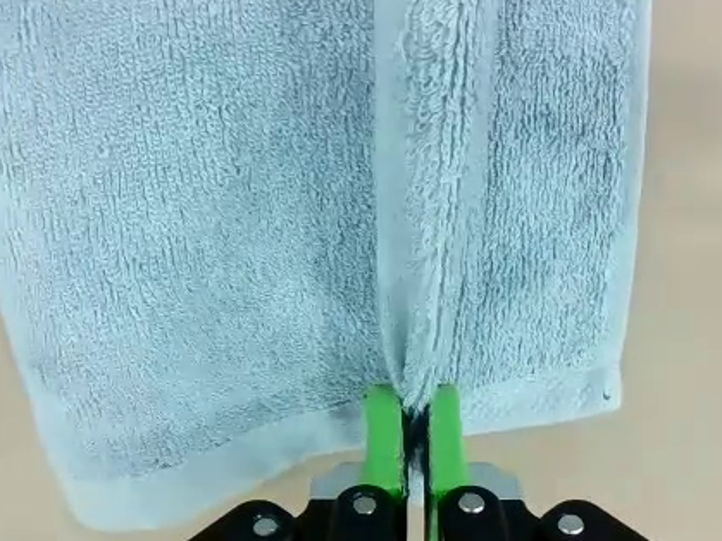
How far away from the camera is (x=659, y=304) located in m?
0.177

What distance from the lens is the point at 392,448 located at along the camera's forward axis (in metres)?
0.126

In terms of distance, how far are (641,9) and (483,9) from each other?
1.99 inches

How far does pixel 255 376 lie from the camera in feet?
0.552

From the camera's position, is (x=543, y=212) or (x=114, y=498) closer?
(x=543, y=212)

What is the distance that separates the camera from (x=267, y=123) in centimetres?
14.3

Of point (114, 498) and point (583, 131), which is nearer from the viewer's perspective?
point (583, 131)

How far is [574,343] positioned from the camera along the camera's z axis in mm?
173

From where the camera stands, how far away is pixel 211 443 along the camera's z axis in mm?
171

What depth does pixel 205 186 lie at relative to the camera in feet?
0.484

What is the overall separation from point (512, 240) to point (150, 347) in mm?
100

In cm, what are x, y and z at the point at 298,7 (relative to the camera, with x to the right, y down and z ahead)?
(-1.5, -6.0, 13.3)

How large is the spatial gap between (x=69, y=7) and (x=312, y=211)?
7.8cm

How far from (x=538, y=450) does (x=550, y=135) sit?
105mm

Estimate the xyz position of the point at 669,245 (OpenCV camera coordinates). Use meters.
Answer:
(0.091, -0.007, 0.168)

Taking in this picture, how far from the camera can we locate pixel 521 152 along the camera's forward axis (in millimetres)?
150

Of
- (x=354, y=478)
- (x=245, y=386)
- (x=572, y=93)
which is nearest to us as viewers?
(x=354, y=478)
